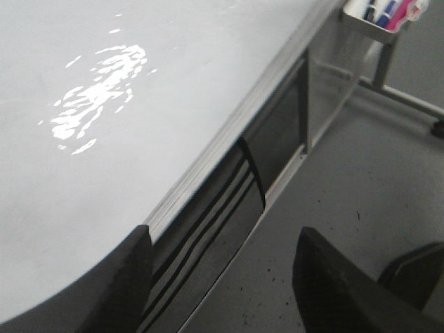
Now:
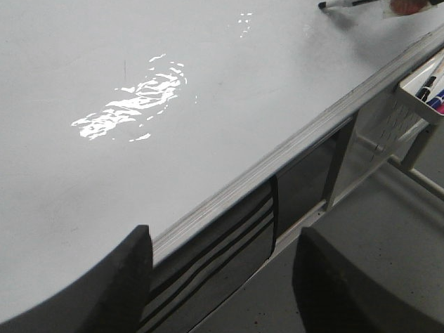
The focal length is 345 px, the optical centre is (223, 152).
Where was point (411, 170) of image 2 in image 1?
[383, 87]
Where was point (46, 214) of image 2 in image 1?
[11, 249]
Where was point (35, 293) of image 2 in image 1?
hidden
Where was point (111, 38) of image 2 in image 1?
[18, 56]
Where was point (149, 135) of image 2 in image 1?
[93, 141]
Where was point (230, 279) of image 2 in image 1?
[229, 243]
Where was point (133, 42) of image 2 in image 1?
[42, 53]
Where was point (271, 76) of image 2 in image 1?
[202, 46]
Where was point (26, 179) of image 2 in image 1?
out of view
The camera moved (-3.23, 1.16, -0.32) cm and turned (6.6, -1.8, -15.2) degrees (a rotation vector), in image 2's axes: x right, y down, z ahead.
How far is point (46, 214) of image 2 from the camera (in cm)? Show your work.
In image 1: (11, 249)
Lens distortion: small
Without the rotation = (11, 249) rotated by (-6.6, 1.8, 15.2) degrees = (-4, 231)
Disparity in x = -4 - 46 = -50 px
Pixels from centre = -4 - 223 = -227 px
Depth = (focal length * move right - pixels from centre * move ahead) / disparity = (345 * (-3.23) - (-227) * (-0.32)) / (-50) = (-1114.35 - 72.64) / (-50) = -1186.99 / (-50) = 23.7 cm
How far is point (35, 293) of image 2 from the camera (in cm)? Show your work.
In image 1: hidden, so can't triangulate
Depth ~ 24.9 cm
